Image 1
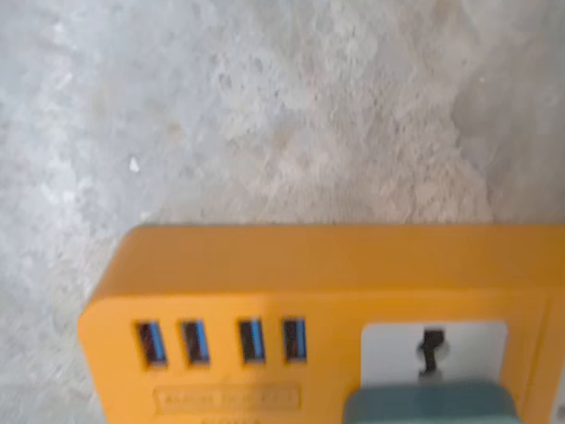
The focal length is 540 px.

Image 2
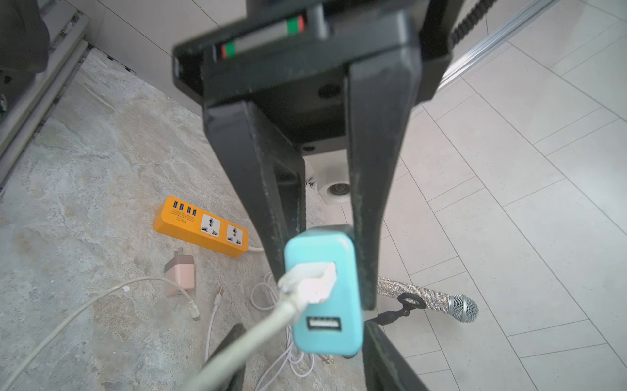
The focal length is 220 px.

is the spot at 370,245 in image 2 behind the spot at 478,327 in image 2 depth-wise No
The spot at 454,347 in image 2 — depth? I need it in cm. About 50.3 centimeters.
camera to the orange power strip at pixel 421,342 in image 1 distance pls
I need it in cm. Looks like 11.9 centimeters.
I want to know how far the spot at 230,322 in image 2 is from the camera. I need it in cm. Looks like 36.6 centimeters.
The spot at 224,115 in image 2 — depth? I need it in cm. Approximately 7.3 centimeters.
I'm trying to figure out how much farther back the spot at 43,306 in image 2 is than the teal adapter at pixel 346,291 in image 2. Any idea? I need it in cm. Just about 15.3 centimeters.
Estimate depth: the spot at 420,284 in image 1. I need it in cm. It's roughly 11.4 centimeters from the lens.
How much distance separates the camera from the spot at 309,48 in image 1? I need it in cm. Around 12.8 centimeters.
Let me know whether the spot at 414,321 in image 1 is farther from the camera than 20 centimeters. No
